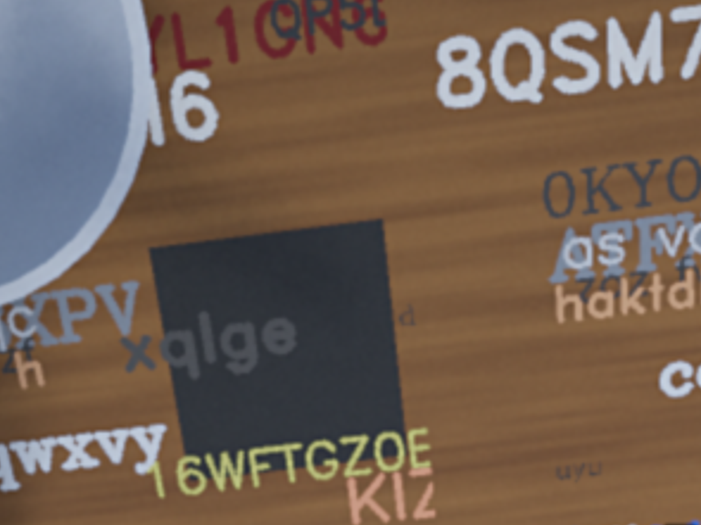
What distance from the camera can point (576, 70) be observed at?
158 millimetres

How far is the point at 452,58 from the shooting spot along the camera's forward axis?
0.157 meters

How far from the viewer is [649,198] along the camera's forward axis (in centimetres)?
16.0

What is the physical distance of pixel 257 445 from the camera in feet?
0.530

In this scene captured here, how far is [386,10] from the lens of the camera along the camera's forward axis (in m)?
0.156

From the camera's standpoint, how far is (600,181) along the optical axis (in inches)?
6.29

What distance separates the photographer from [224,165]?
157 millimetres

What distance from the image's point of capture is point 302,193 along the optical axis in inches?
6.22
